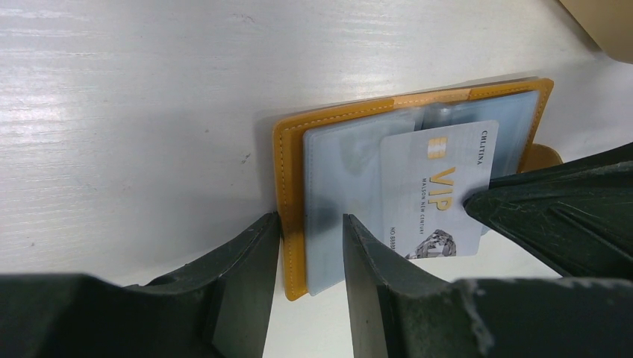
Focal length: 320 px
Query: If you average the pixel positions of the pale VIP credit card at (436, 160) and the tan-orange wallet, is the result to the left or right of the pale VIP credit card at (436, 160)?
Result: Left.
Query: After swapping the tan-orange wallet with the pale VIP credit card at (436, 160), is the tan-orange wallet on the right or left side of the pale VIP credit card at (436, 160), as seen by the camera?
Result: Right.
